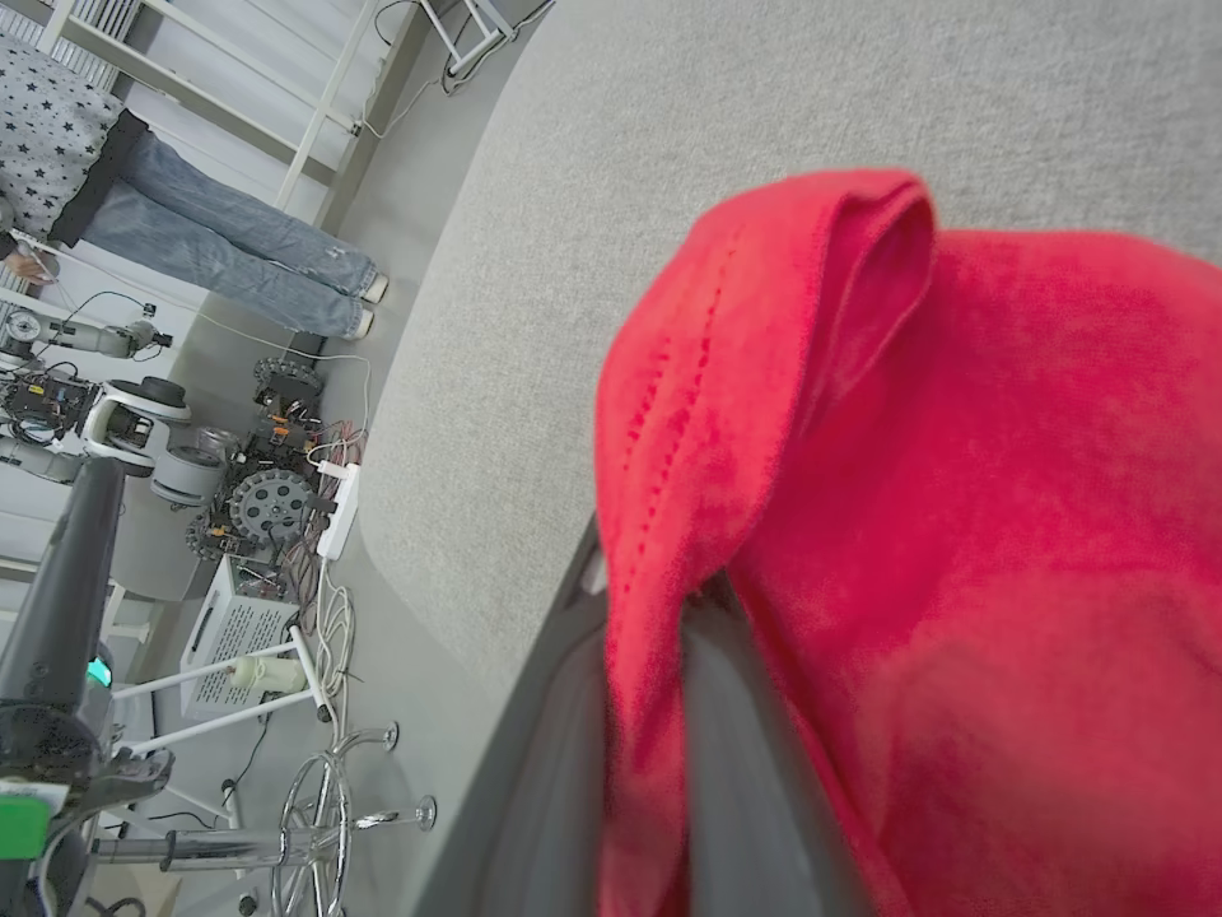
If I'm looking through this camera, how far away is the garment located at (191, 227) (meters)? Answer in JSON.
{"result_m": 1.74}
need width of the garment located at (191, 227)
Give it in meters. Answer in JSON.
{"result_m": 0.29}
